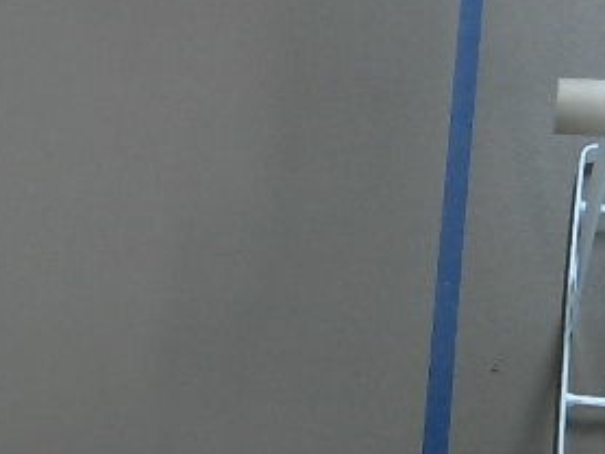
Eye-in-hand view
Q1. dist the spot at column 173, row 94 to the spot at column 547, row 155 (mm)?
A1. 170 mm

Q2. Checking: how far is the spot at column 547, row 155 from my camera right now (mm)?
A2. 416 mm

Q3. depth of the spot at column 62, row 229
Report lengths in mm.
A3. 450 mm

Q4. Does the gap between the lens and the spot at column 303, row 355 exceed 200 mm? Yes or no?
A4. yes

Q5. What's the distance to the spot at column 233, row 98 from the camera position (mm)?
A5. 457 mm

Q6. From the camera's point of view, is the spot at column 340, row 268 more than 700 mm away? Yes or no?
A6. no

